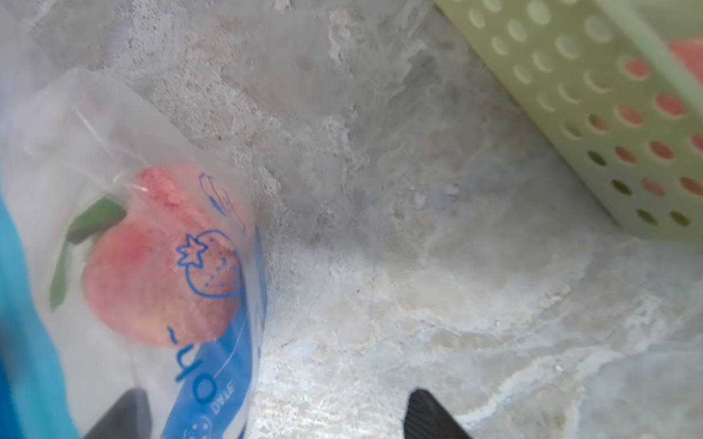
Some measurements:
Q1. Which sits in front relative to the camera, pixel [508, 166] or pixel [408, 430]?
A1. pixel [408, 430]

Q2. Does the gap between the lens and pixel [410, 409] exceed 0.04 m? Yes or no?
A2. yes

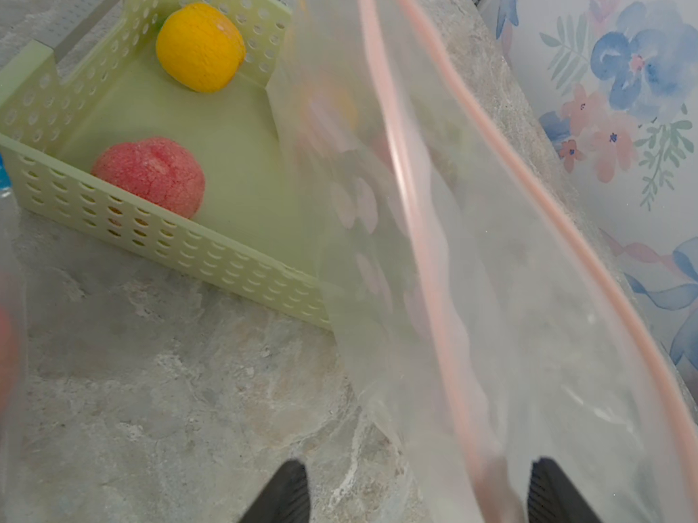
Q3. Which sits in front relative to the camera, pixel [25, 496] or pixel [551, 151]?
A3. pixel [25, 496]

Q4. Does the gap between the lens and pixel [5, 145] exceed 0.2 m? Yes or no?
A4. yes

